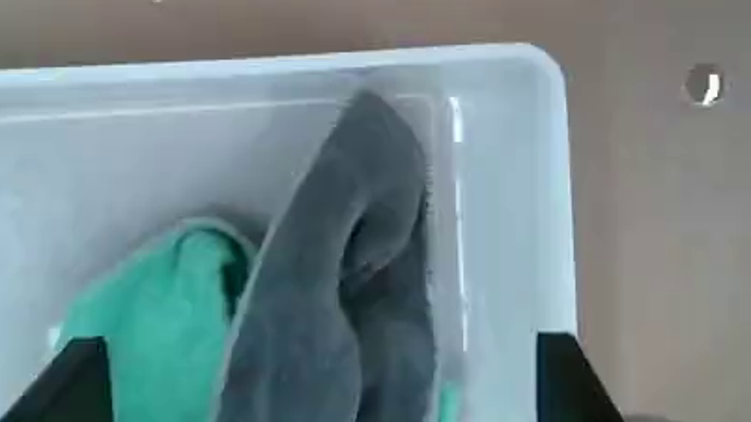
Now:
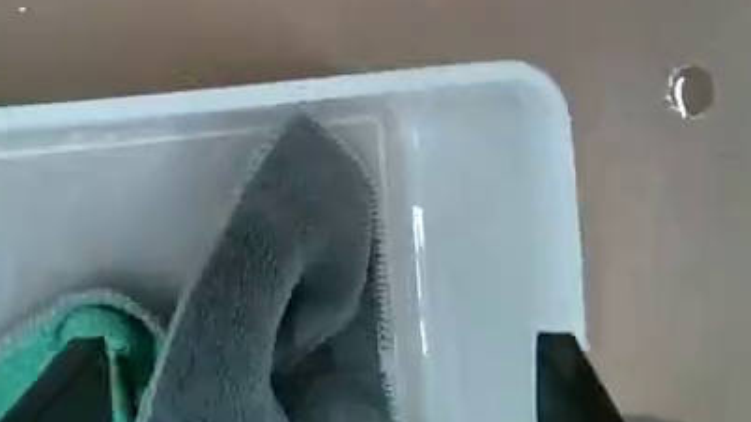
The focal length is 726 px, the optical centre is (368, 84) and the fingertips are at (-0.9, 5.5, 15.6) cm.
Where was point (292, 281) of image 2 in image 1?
[356, 213]
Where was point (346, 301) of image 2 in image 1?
[399, 236]
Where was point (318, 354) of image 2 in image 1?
[375, 279]
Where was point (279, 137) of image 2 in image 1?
[350, 104]
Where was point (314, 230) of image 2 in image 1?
[375, 177]
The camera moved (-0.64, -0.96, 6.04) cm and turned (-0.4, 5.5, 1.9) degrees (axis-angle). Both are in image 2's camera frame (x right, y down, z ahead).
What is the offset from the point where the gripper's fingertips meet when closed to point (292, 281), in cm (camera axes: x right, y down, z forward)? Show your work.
In image 1: (356, 213)
Lens distortion: small
Without the rotation = (356, 213) rotated by (0.4, -5.5, -1.9) degrees = (290, 210)
Disparity in y = 210 - 281 = -71 px
Pixels from centre = 210 - 84 = 126 px
Depth = (focal length × move down - pixels from centre × move ahead) / disparity = (726 × (-0.96) - 126 × 6.04) / (-71) = (-696.96 - 761.04) / (-71) = -1458 / (-71) = 20.5 cm
Right of the camera = (x - centre x) × depth / focal length = (292 - 368) × 20.5 / 726 = -2.1 cm
Down from the camera = (y - centre y) × depth / focal length = (281 - 84) × 20.5 / 726 = 5.6 cm
From the fingertips = (right, down, depth) - fingertips = (-2.1, 5.6, 20.5) - (-0.9, 5.5, 15.6) = (-1.2, 0.1, 4.9) cm
Would the fingertips close on that exact spot? no
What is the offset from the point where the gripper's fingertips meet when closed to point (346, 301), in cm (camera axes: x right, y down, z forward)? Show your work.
In image 1: (399, 236)
Lens distortion: small
Without the rotation = (399, 236) rotated by (0.4, -5.5, -1.9) degrees = (334, 231)
Disparity in y = 231 - 301 = -70 px
Pixels from centre = 231 - 84 = 147 px
Depth = (focal length × move down - pixels from centre × move ahead) / disparity = (726 × (-0.96) - 147 × 6.04) / (-70) = (-696.96 - 887.88) / (-70) = -1584.84 / (-70) = 22.6 cm
Right of the camera = (x - centre x) × depth / focal length = (346 - 368) × 22.6 / 726 = -0.7 cm
Down from the camera = (y - centre y) × depth / focal length = (301 - 84) × 22.6 / 726 = 6.8 cm
From the fingertips = (right, down, depth) - fingertips = (-0.7, 6.8, 22.6) - (-0.9, 5.5, 15.6) = (0.2, 1.3, 7.0) cm
Would the fingertips close on that exact spot? no
